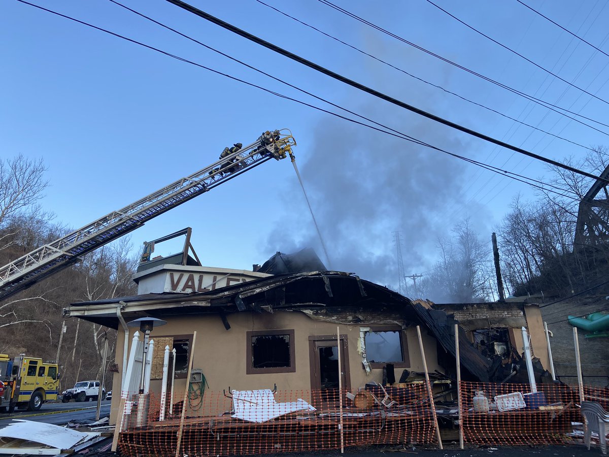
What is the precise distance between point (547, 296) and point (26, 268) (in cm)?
4186

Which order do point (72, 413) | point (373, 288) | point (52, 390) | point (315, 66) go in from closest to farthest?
point (315, 66)
point (373, 288)
point (72, 413)
point (52, 390)

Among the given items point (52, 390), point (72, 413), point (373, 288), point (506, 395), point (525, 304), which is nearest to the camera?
point (506, 395)

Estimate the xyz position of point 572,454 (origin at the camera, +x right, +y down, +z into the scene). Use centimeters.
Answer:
(458, 386, 646)

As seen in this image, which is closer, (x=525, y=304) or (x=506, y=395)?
(x=506, y=395)

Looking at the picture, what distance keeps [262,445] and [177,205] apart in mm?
12004

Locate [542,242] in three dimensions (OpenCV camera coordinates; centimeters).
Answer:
(2470, 145, 3922)

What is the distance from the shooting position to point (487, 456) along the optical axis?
6500 mm

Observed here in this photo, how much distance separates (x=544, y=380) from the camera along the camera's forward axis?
382 inches

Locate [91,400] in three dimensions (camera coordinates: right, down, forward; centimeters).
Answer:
(-1770, 1429, 3138)

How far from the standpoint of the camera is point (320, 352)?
10617mm

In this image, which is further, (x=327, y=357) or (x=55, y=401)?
(x=55, y=401)

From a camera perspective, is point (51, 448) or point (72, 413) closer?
point (51, 448)

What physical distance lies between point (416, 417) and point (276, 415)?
9.14 feet

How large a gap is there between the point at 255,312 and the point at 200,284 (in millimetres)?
3153

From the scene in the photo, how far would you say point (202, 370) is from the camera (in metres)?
9.75

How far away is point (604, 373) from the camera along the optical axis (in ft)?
70.4

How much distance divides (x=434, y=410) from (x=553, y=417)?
2.67 metres

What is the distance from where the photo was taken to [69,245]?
1611cm

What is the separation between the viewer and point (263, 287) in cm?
972

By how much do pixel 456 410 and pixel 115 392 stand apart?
8.31m

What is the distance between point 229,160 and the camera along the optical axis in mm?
17391

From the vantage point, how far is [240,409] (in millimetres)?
7926
